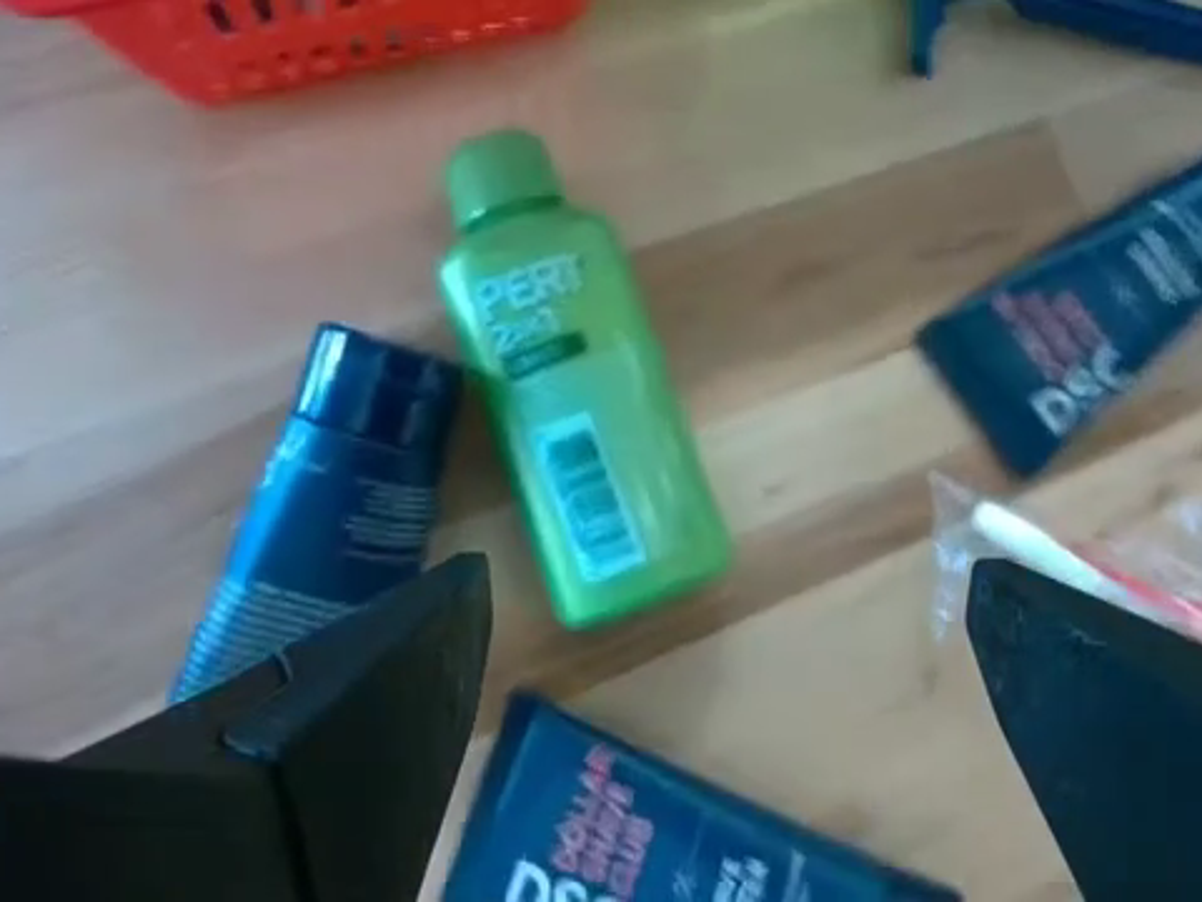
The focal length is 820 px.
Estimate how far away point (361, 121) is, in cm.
17.0
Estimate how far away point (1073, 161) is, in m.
0.209
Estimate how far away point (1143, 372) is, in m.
0.209
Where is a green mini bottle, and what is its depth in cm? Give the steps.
Position in the image: (577, 377)
Edges: (484, 133), (653, 605)
Size in pixels = sqrt((653 - 484)^2 + (605 - 133)^2) = 501 px
Actual size: about 9.5 cm
Distance = focal length * actual size / size in pixels = 820 * 9.5 / 501 = 15.5 cm
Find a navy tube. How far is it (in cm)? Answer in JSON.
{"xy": [1128, 296], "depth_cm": 19.1}
